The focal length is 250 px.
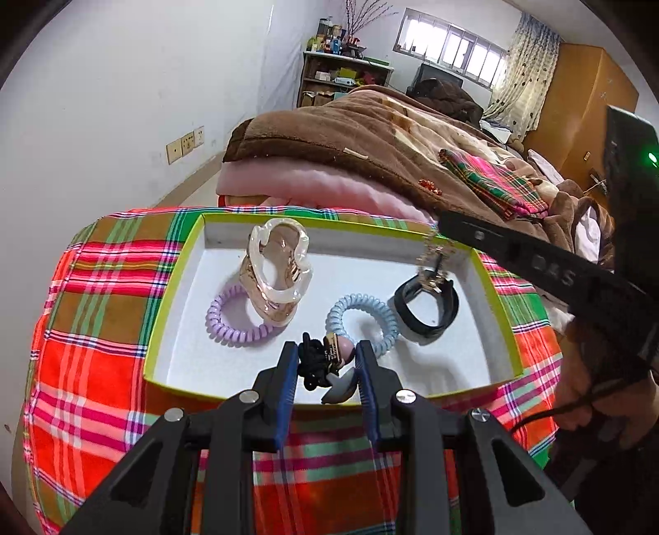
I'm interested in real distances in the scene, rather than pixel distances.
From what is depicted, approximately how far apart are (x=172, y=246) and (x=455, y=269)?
29.9cm

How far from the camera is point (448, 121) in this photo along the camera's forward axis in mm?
1212

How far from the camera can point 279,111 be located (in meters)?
0.396

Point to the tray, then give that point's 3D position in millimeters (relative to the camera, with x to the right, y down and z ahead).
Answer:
(177, 273), at (-109, -7, 164)

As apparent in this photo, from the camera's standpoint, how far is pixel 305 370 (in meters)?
0.114

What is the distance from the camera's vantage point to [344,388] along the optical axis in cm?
10.5

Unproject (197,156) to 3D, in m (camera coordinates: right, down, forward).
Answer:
(-0.612, -0.606, 0.984)

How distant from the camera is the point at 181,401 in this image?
0.136 meters

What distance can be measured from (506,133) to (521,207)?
1.987m

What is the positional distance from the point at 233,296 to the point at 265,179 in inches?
10.10

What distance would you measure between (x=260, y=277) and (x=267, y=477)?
0.130 meters

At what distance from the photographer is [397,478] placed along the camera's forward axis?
12.8cm

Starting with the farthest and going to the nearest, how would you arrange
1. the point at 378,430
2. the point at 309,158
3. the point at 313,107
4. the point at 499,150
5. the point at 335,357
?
1. the point at 499,150
2. the point at 313,107
3. the point at 309,158
4. the point at 335,357
5. the point at 378,430

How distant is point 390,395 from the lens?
8.0 centimetres

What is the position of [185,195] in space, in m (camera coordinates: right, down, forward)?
(-0.659, -0.416, 1.011)

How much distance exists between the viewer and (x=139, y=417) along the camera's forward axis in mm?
119

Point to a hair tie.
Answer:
[315,364]

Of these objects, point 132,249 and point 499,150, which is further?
point 499,150

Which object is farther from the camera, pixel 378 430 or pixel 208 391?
pixel 208 391
